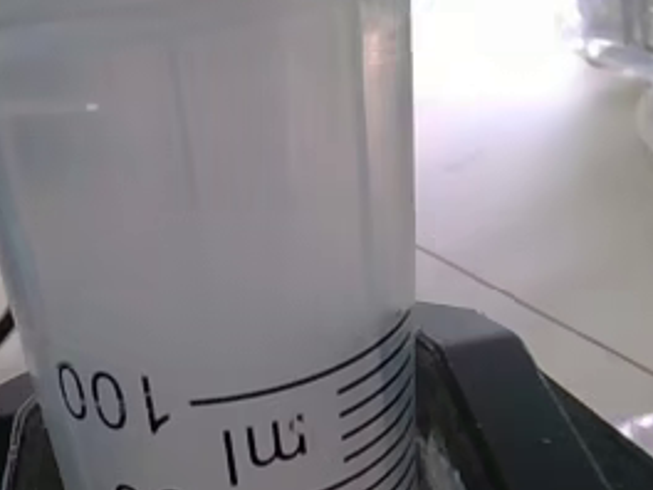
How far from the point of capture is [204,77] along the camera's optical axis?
65 millimetres

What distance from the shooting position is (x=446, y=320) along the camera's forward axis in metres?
0.087

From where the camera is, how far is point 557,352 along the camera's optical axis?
1.292ft

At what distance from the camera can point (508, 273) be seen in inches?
17.45

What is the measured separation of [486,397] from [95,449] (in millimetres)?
30

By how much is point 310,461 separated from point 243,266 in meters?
0.017

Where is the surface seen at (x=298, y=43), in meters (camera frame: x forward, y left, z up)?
(0.067, 0.002, 0.013)

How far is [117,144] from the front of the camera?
6.5cm

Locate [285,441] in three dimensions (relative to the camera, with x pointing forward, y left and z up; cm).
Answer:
(7.3, 0.3, -1.5)

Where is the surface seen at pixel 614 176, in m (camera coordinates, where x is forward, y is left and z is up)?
(0.496, -0.133, 0.031)

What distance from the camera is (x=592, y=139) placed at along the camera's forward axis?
0.531 meters

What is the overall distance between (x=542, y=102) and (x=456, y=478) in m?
0.525

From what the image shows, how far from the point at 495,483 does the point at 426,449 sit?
0.70 inches

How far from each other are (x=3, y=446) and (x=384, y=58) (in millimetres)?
41

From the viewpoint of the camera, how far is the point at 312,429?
0.074 m

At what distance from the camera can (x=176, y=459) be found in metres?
0.072

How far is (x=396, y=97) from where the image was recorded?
74mm
